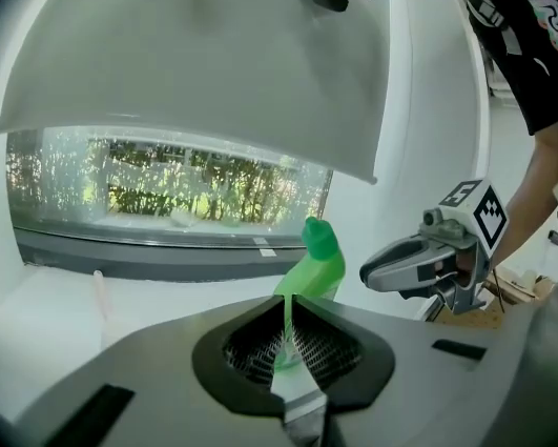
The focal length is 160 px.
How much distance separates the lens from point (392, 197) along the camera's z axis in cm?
31.9

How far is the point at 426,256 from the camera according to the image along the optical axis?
125mm

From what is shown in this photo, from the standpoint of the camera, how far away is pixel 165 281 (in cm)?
31.6

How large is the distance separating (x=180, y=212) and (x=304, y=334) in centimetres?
49.8

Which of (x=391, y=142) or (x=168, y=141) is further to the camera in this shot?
(x=168, y=141)

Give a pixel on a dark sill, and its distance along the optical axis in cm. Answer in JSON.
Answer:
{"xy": [164, 251], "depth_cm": 35.6}

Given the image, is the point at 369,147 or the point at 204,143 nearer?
the point at 369,147

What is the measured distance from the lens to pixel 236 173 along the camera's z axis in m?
0.48

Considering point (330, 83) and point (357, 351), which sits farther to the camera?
point (330, 83)

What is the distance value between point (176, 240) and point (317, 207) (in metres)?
0.46

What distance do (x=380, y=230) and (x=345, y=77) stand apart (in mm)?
349

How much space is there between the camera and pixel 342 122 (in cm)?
24.9

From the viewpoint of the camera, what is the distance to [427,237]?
15.5 cm

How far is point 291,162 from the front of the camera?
514 mm

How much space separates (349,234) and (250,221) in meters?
0.32

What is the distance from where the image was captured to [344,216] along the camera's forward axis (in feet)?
1.48

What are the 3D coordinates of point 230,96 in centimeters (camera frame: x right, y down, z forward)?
(-6.7, -16.9, 17.5)

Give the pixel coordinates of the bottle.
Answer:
[318,267]

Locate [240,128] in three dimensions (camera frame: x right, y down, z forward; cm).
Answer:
(-5.4, -12.7, 19.4)
